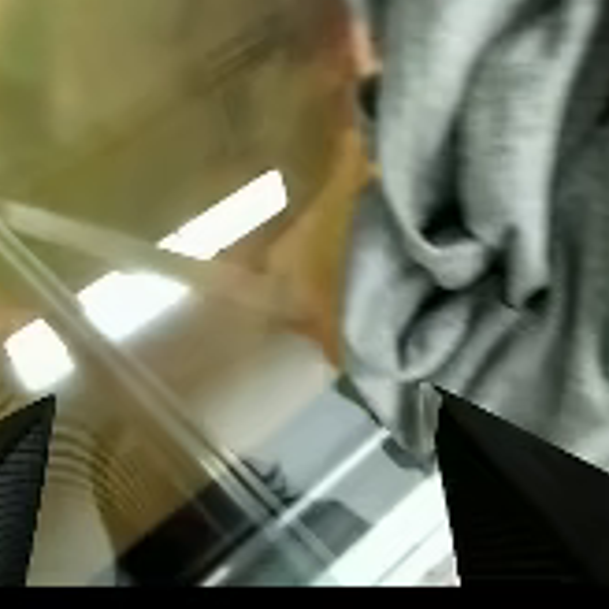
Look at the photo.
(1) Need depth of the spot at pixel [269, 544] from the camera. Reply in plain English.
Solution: From the viewpoint of this photo, the spot at pixel [269, 544] is 14.8 inches away.
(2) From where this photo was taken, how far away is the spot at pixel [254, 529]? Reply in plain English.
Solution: From the lens, the spot at pixel [254, 529] is about 14.7 inches away.
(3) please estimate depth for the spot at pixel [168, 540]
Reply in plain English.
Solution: Along the camera's viewing axis, the spot at pixel [168, 540] is 13.8 inches out.
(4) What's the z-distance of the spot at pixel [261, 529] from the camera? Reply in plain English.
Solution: The photo places the spot at pixel [261, 529] at a depth of 14.7 inches.
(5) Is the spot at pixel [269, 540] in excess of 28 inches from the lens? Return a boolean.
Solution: False
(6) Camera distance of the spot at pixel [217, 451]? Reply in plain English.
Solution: The estimated depth of the spot at pixel [217, 451] from the camera is 13.5 inches.
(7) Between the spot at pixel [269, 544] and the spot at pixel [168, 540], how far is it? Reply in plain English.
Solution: The direct distance between the spot at pixel [168, 540] and the spot at pixel [269, 544] works out to 1.8 inches.
